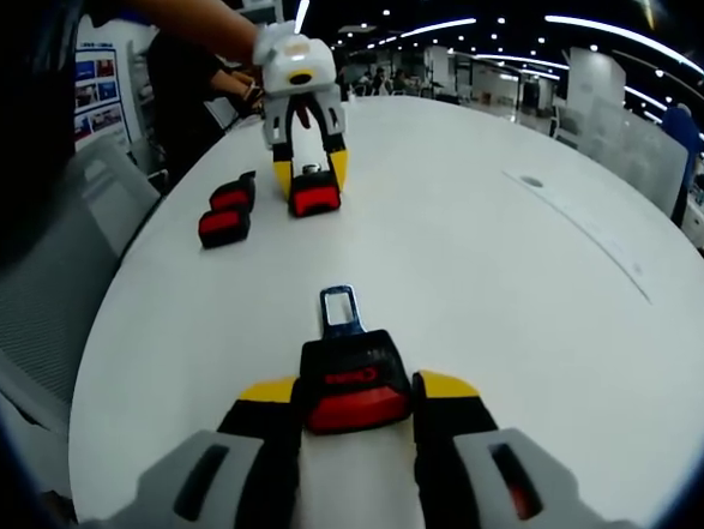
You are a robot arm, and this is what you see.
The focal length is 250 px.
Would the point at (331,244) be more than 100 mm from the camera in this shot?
Yes
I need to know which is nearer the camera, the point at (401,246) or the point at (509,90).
The point at (401,246)
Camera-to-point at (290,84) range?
205 mm
